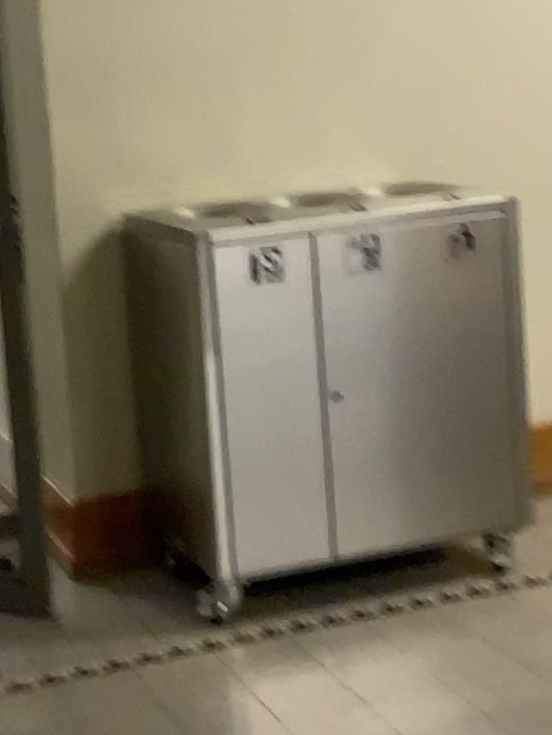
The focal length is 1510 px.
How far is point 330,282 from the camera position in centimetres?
378

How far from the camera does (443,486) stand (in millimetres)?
4005

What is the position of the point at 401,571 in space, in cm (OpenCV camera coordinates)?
(33, 54, 411)

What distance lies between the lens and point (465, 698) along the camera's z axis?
340 cm

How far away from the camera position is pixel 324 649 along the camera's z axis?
3715 mm

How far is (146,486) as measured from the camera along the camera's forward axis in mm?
4355

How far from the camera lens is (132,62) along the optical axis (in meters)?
4.11

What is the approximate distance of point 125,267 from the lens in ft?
13.7

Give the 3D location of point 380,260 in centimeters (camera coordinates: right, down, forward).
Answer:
(26, -27, 383)

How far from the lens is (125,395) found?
4.28 metres

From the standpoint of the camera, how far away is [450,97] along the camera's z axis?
14.8ft
